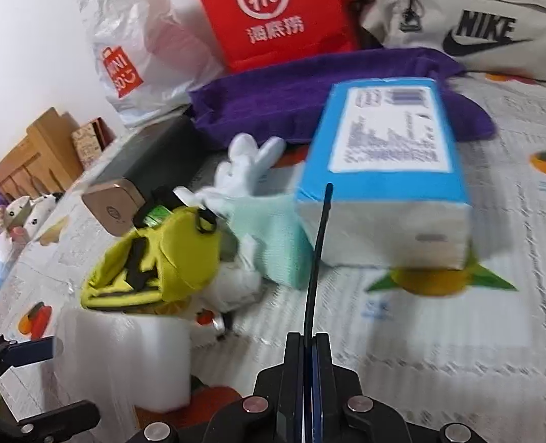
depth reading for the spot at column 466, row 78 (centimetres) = 34
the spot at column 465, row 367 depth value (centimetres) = 12
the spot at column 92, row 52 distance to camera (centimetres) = 48
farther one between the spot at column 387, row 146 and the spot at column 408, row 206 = spot at column 387, row 146
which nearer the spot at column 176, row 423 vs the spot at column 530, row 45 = spot at column 176, row 423
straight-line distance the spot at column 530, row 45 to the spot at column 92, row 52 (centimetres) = 74
